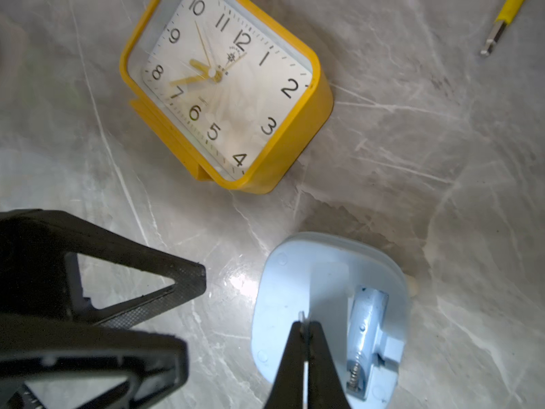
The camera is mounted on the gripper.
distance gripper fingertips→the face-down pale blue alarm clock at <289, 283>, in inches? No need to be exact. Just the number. 2
